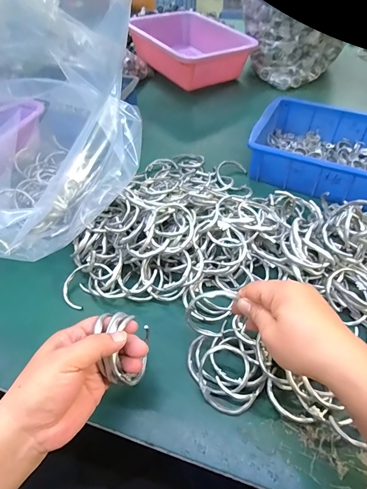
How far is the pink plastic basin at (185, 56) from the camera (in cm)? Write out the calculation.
Edges: (129, 22), (241, 73)
True span ~ 31.5 cm
Span in pixels = sqrt((241 - 129)**2 + (73 - 22)**2) = 123 px
Focal length ~ 320 px
Depth = focal length * true span / span in pixels = 320 * 31.5 / 123 = 82.0 cm
